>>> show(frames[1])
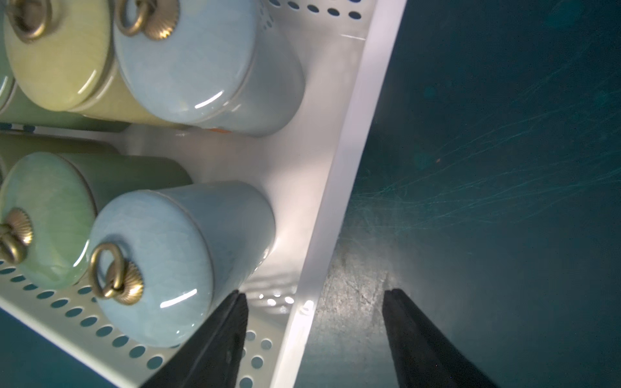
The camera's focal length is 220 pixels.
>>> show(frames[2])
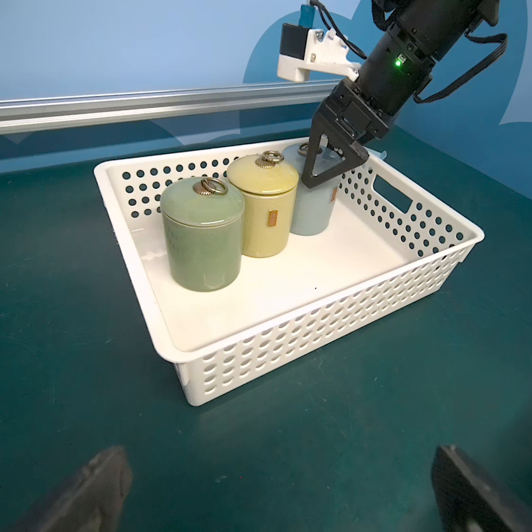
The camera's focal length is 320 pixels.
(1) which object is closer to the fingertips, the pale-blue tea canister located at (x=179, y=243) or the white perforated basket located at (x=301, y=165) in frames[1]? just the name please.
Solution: the pale-blue tea canister
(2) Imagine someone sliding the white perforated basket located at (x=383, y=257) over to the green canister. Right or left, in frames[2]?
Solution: left
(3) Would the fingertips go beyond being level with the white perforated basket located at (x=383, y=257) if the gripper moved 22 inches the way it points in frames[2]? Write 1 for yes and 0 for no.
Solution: 1
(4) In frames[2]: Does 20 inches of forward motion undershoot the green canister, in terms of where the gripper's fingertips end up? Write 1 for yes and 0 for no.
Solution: 0
